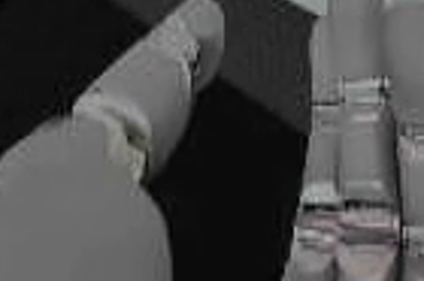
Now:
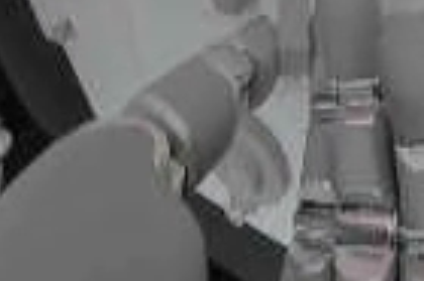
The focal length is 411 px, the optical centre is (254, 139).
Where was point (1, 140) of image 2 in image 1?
out of view
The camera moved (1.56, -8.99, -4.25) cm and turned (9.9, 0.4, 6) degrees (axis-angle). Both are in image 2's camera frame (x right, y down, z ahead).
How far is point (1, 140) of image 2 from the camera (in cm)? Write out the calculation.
Match in image 1: out of view, so can't triangulate
Depth ≈ 28.0 cm
